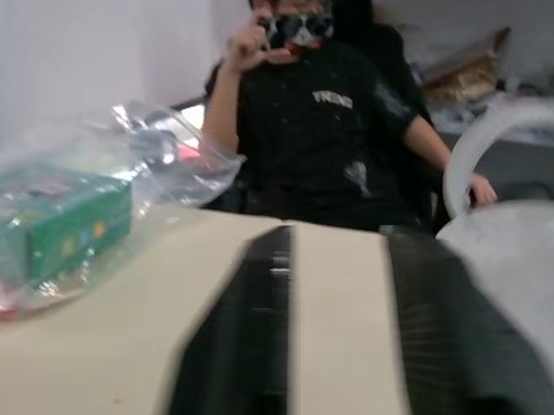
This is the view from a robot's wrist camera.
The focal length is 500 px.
checking depth order, the spot at (508, 94) or the spot at (9, 68) nearer the camera? Tell me briefly. Answer: The spot at (9, 68) sits closer.
checking depth order, the spot at (251, 0) or the spot at (0, 345) nearer the camera? Tell me briefly. Answer: The spot at (0, 345) sits closer.
checking depth order, the spot at (257, 45) or the spot at (256, 257) nearer the camera? Tell me briefly. Answer: The spot at (256, 257) sits closer.
How far would I have to move to get from the spot at (9, 68) to the spot at (256, 257) in a straight line? Tell me briefly. Answer: Straight line: 36.4 in.
Can you tell how far the spot at (168, 131) is from the camera? Tell me briefly. Answer: Maybe 24.7 in.
need distance the spot at (251, 0) to the spot at (508, 94)
Tell me briefly. Answer: It's about 32.9 in.
